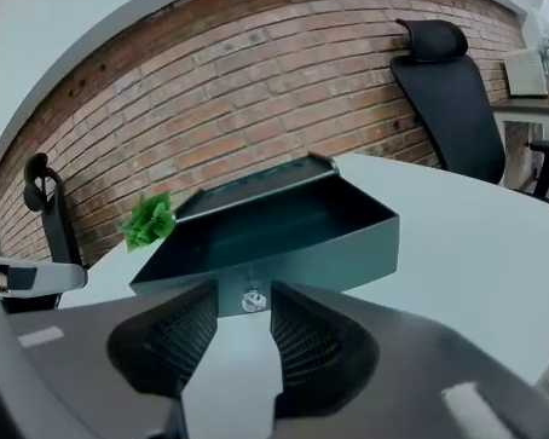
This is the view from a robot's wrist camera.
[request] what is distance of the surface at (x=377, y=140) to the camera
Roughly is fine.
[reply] 0.57 metres
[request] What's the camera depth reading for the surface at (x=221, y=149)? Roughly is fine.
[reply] 0.52 metres
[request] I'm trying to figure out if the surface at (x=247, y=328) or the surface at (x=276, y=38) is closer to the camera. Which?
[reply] the surface at (x=247, y=328)
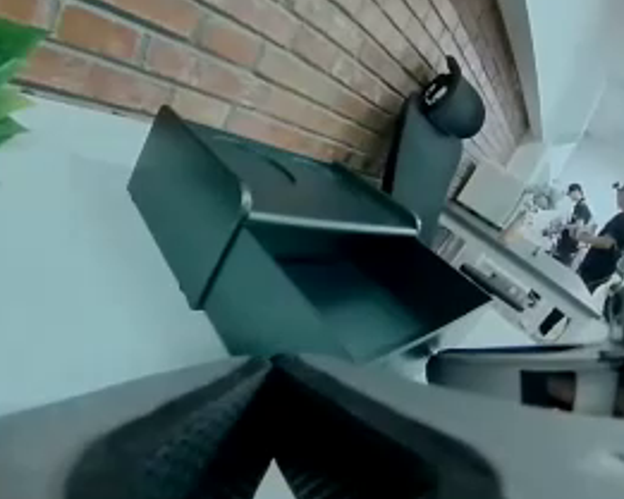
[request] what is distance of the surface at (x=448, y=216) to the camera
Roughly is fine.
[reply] 1.43 metres
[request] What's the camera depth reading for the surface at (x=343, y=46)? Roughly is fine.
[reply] 0.63 metres
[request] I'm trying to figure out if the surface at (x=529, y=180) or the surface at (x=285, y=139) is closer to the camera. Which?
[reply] the surface at (x=285, y=139)
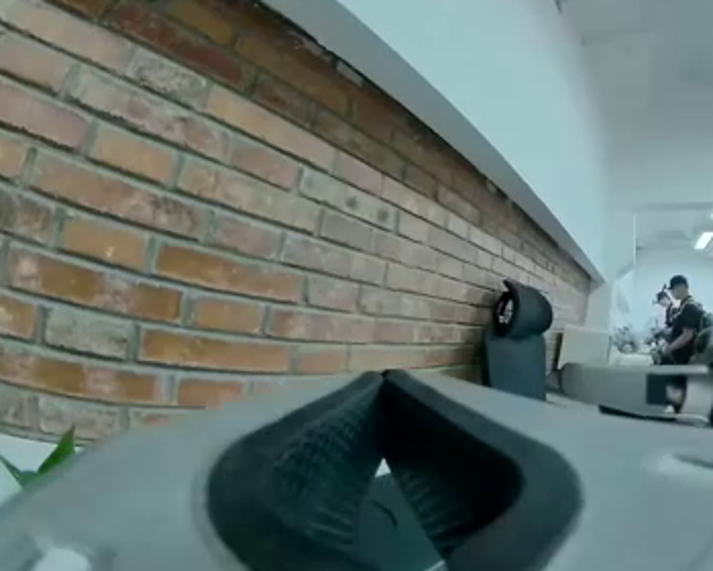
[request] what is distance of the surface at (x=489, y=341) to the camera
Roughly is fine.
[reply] 0.78 metres
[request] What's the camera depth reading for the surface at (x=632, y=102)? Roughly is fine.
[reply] 1.84 metres
